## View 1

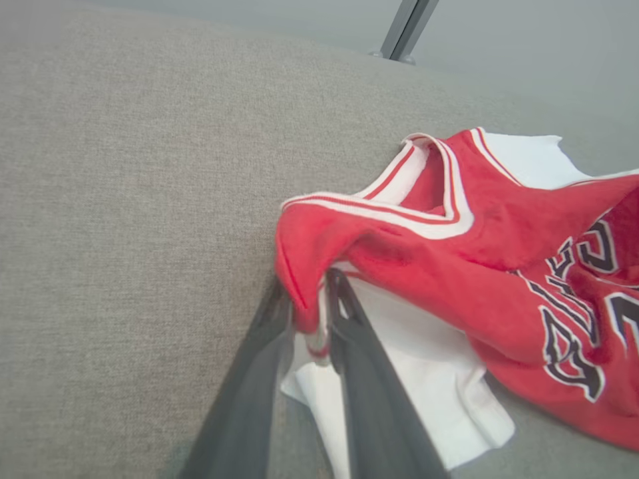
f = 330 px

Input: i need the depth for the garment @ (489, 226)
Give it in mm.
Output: 177
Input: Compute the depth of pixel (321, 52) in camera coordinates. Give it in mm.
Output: 329
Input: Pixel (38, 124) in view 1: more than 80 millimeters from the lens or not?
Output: yes
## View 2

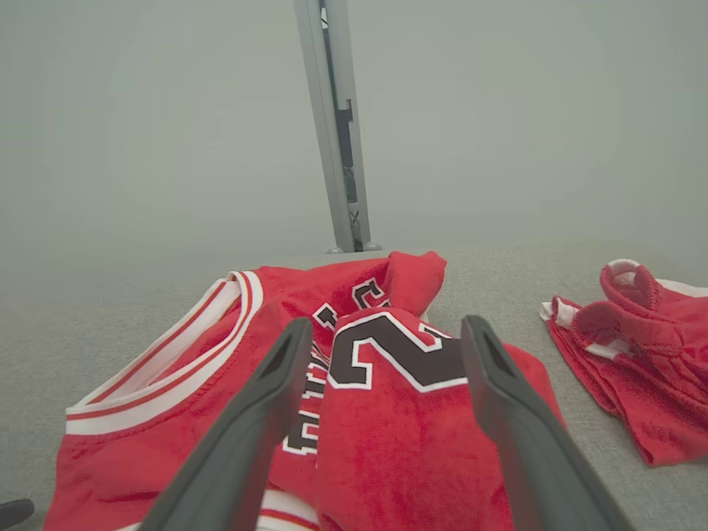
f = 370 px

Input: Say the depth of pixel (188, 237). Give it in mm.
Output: 761
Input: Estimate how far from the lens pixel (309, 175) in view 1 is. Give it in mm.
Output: 214
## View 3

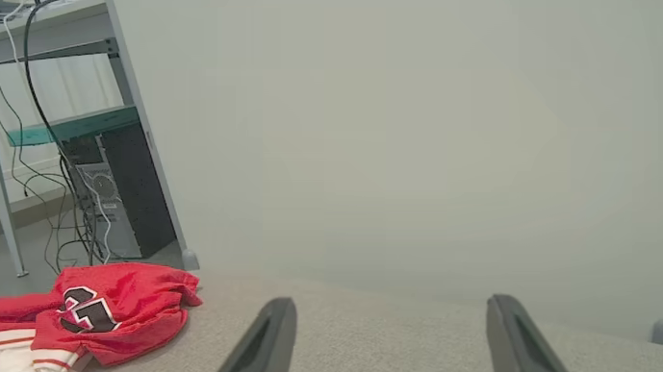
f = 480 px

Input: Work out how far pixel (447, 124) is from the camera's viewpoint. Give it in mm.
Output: 695
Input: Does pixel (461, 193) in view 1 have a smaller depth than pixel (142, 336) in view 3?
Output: yes
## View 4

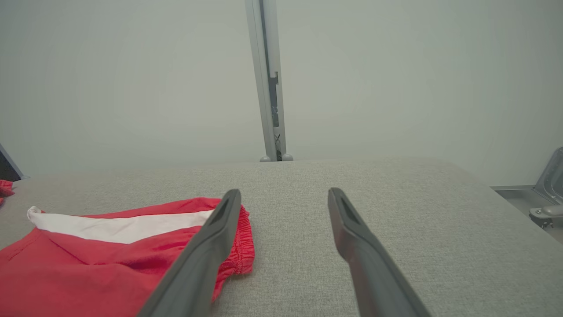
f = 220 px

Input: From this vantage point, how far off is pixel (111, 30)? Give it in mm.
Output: 569
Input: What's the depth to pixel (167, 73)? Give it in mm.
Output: 626
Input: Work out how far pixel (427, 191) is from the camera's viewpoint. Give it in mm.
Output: 322
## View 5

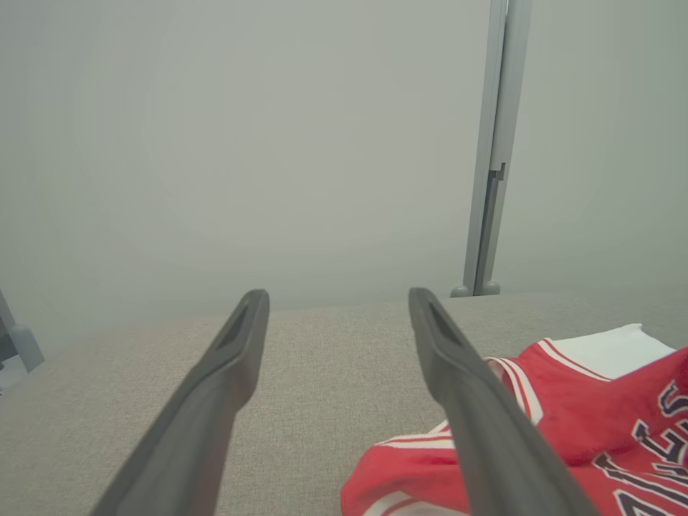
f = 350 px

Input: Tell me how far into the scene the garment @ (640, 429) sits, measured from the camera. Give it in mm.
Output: 215
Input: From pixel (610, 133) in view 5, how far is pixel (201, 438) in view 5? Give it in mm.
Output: 890
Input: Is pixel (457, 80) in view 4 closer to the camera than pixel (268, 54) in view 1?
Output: no
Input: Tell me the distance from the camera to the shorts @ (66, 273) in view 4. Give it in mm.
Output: 193
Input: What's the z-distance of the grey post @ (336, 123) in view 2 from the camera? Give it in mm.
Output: 666
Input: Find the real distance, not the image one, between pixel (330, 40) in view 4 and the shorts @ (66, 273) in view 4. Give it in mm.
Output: 679
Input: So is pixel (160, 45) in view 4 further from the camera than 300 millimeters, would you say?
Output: yes
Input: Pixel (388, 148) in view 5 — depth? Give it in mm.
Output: 672
